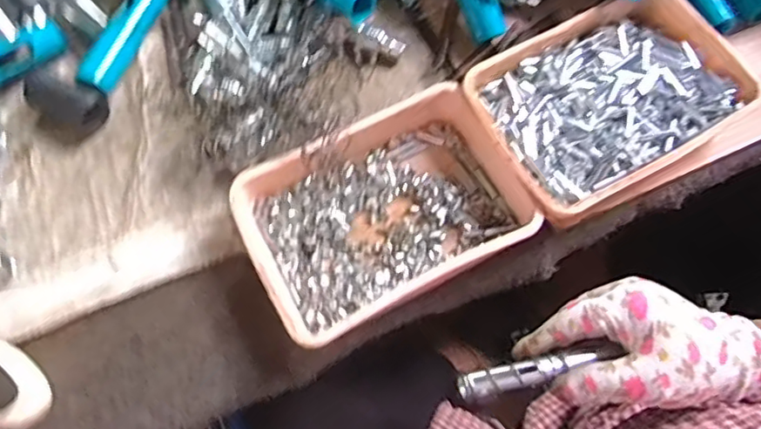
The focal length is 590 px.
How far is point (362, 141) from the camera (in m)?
0.423
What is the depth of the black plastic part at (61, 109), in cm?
50.3
